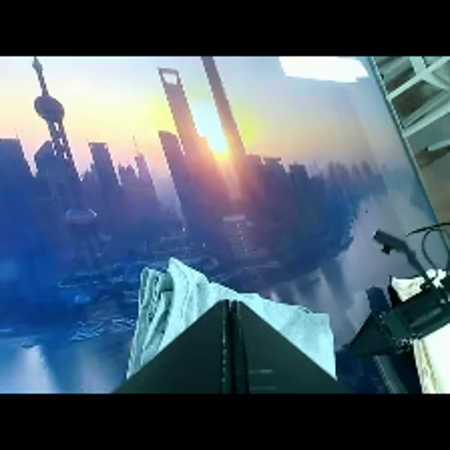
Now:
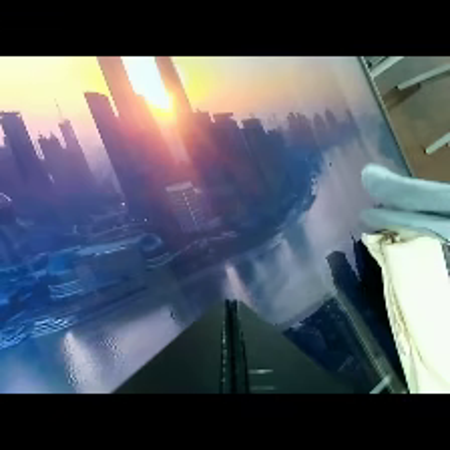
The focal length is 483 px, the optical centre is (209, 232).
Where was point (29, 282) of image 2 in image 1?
[107, 286]
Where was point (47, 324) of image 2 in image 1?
[121, 322]
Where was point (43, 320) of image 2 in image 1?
[118, 319]
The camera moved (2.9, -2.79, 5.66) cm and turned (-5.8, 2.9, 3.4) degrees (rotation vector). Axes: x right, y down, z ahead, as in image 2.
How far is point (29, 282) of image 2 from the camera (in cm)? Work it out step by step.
Match in image 1: (107, 286)
Lens distortion: small
Without the rotation = (107, 286) rotated by (5.8, -2.9, -3.4) degrees = (84, 244)
Parallax in x = 84 - 29 = 55 px
Pixels from centre = 84 - 209 = -125 px
Depth = (focal length × move right - pixels from centre × move ahead) / parallax = (483 × 2.9 - (-125) × 5.66) / 55 = (1400.7 - (-707.5)) / 55 = 2108.2 / 55 = 38.3 cm
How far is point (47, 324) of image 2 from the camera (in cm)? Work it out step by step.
Match in image 1: (121, 322)
Lens distortion: small
Without the rotation = (121, 322) rotated by (5.8, -2.9, -3.4) degrees = (101, 279)
Parallax in x = 101 - 47 = 54 px
Pixels from centre = 101 - 209 = -108 px
Depth = (focal length × move right - pixels from centre × move ahead) / parallax = (483 × 2.9 - (-108) × 5.66) / 54 = (1400.7 - (-611.28)) / 54 = 2011.98 / 54 = 37.3 cm
